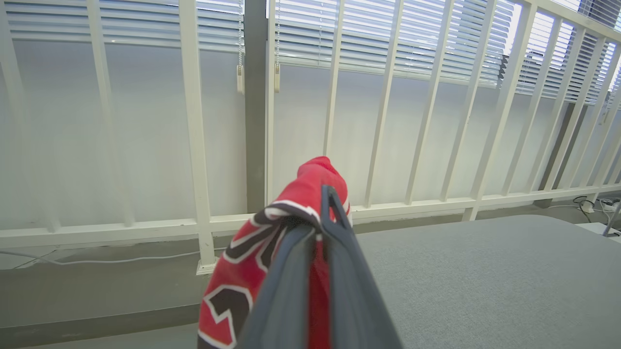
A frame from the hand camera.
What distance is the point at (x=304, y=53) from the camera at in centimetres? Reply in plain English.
The depth is 71.1 centimeters.
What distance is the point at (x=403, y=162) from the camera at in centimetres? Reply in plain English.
The depth is 106.5 centimeters.
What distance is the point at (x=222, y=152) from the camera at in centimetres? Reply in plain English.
The depth is 94.9 centimeters.
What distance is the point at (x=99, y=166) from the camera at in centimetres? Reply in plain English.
The depth is 83.6 centimeters.
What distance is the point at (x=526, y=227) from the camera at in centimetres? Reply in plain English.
The depth is 61.6 centimeters.
